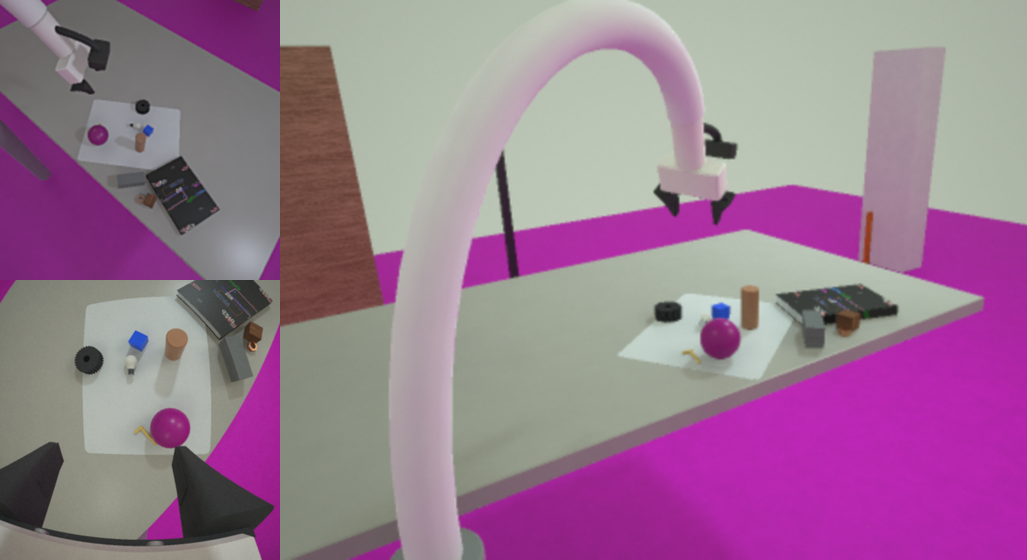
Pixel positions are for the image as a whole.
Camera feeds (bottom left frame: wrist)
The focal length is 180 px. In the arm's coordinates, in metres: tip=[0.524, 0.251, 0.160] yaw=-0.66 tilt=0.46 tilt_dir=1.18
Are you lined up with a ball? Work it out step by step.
Ball: pixel (170, 427)
Spot straight below the gripper: (146, 420)
Error right in the image ≈ 0.039 m
Error up in the image ≈ -0.004 m
Image right, in the arm's axes = (cos(yaw), sin(yaw)) = (cos(-0.66), sin(-0.66)) = (0.790, -0.613)
Image up, in the arm's axes = (-sin(yaw), cos(yaw)) = (0.613, 0.790)
Move = error right · image right + error up · image up = 0.039 · (0.790, -0.613) + (-0.004) · (0.613, 0.790) = (0.028, -0.027) m
New position = tip + move = (0.524, 0.251) + (0.028, -0.027) = (0.552, 0.224) m
Length of the move = √(0.028² + (-0.027)²) = 0.039 m
Lined up (within 0.02 m)? 0.039 ≥ 0.02, so no
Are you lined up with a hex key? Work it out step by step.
Hex key: pixel (145, 433)
Spot straight below the gripper: (146, 420)
Error right in the image ≈ 0.000 m
Error up in the image ≈ -0.023 m
Image right, in the arm's axes = (cos(yaw), sin(yaw)) = (cos(-0.66), sin(-0.66)) = (0.790, -0.613)
Image up, in the arm's axes = (-sin(yaw), cos(yaw)) = (0.613, 0.790)
Move = error right · image right + error up · image up = 0.000 · (0.790, -0.613) + (-0.023) · (0.613, 0.790) = (-0.014, -0.018) m
New position = tip + move = (0.524, 0.251) + (-0.014, -0.018) = (0.510, 0.233) m
Length of the move = √((-0.014)² + (-0.018)²) = 0.023 m
Lined up (within 0.02 m)? 0.023 ≥ 0.02, so no
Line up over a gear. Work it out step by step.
Gear: pixel (85, 357)
Spot straight below the gripper: (146, 420)
Error right in the image ≈ -0.117 m
Error up in the image ≈ 0.116 m
Image right, in the arm's axes = (cos(yaw), sin(yaw)) = (cos(-0.66), sin(-0.66)) = (0.790, -0.613)
Image up, in the arm's axes = (-sin(yaw), cos(yaw)) = (0.613, 0.790)
Move = error right · image right + error up · image up = -0.117 · (0.790, -0.613) + 0.116 · (0.613, 0.790) = (-0.021, 0.163) m
New position = tip + move = (0.524, 0.251) + (-0.021, 0.163) = (0.503, 0.414) m
Length of the move = √((-0.021)² + 0.163²) = 0.164 m
Lined up to begin with (within 0.02 m)? 0.164 ≥ 0.02, so no
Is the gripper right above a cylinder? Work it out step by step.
Cylinder: pixel (175, 343)
Spot straight below the gripper: (146, 420)
Error right in the image ≈ 0.045 m
Error up in the image ≈ 0.118 m
Image right, in the arm's axes = (cos(yaw), sin(yaw)) = (cos(-0.66), sin(-0.66)) = (0.790, -0.613)
Image up, in the arm's axes = (-sin(yaw), cos(yaw)) = (0.613, 0.790)
Move = error right · image right + error up · image up = 0.045 · (0.790, -0.613) + 0.118 · (0.613, 0.790) = (0.108, 0.066) m
New position = tip + move = (0.524, 0.251) + (0.108, 0.066) = (0.632, 0.317) m
Length of the move = √(0.108² + 0.066²) = 0.127 m
Lined up (within 0.02 m)? 0.127 ≥ 0.02, so no
